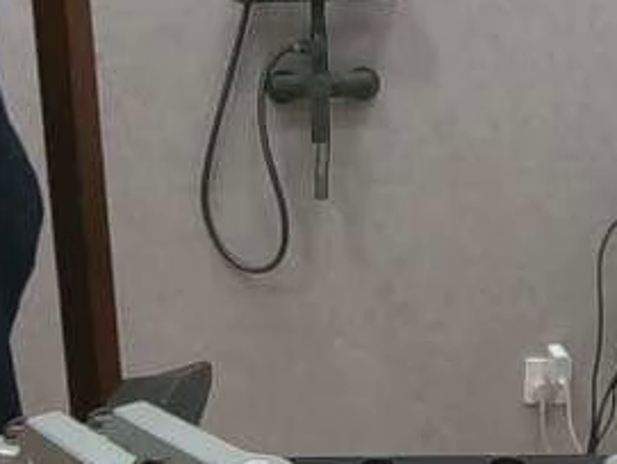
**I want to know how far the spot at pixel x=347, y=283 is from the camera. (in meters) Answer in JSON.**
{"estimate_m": 1.61}

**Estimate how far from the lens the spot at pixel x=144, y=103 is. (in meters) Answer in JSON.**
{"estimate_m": 1.57}

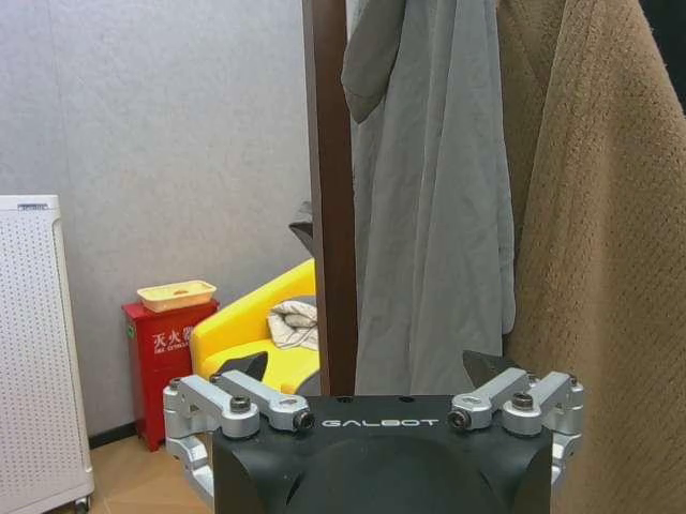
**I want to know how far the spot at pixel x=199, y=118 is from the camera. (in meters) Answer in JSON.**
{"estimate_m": 1.89}

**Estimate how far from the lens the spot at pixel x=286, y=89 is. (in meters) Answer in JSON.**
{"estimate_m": 2.15}

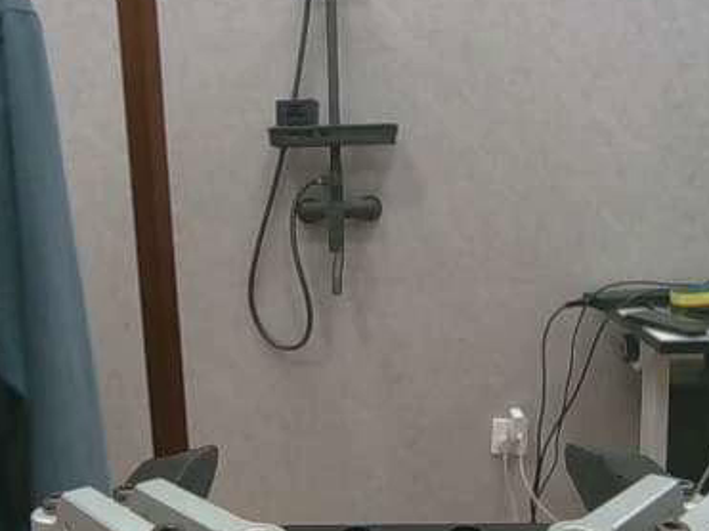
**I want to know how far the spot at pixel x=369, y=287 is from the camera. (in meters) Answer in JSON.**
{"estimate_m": 1.76}

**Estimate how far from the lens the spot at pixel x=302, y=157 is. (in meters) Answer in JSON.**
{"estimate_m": 1.72}

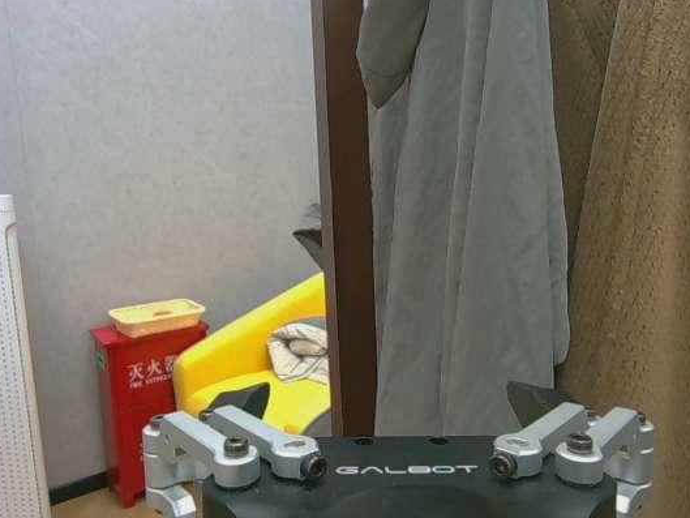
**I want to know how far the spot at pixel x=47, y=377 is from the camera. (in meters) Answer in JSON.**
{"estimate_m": 1.71}

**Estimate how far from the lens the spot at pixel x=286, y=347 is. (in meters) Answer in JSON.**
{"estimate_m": 1.78}

